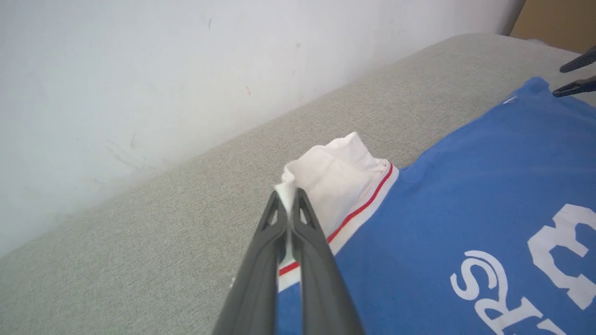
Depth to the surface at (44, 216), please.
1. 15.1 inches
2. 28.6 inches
1
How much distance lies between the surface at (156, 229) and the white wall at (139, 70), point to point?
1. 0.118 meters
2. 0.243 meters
2
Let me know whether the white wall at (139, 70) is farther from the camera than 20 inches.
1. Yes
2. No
2
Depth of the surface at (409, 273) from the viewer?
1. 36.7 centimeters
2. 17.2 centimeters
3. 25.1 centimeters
2
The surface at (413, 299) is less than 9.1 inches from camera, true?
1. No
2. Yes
2
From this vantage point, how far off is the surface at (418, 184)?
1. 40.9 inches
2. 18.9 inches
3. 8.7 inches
3
